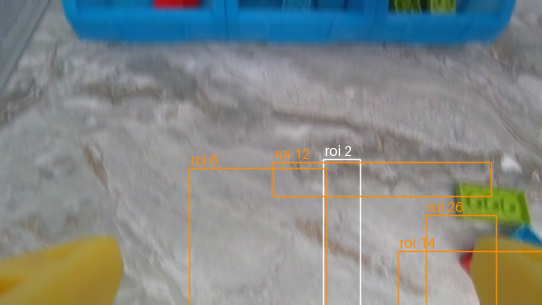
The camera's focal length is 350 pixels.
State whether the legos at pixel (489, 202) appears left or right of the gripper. Should be right.
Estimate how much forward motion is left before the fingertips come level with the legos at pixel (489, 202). Estimated 199 mm.
